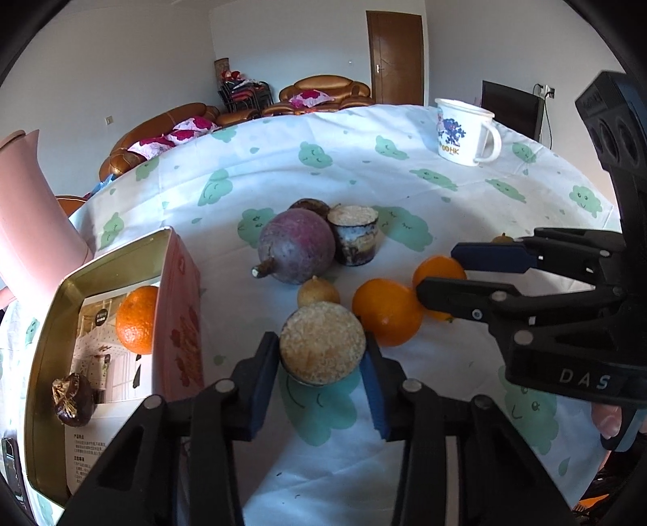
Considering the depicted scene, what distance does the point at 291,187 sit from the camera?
0.888ft

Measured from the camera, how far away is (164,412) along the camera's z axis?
0.197 ft

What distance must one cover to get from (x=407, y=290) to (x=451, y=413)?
0.072 meters

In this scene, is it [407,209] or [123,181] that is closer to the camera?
[407,209]

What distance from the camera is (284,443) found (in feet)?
0.332

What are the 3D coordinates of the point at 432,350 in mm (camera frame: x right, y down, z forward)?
(66, 42, 127)

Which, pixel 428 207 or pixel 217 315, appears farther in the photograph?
pixel 428 207

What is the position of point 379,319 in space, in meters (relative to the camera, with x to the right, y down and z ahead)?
(0.031, 0.021, 0.118)

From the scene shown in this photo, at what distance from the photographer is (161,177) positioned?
0.285 meters

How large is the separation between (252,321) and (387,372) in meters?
0.097

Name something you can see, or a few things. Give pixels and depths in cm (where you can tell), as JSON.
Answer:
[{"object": "dark wrinkled fruit", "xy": [73, 398]}, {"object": "cloth", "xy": [364, 170], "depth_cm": 28.6}, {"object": "tin", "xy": [48, 323]}]

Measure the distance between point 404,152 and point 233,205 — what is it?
27.3 centimetres

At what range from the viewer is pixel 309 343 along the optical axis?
0.101m

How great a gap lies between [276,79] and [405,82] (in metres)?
2.120

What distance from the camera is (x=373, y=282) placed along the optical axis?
0.131m

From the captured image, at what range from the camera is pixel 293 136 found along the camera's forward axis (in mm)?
326

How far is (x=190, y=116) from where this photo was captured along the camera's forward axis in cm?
236.2

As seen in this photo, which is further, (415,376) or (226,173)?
(226,173)
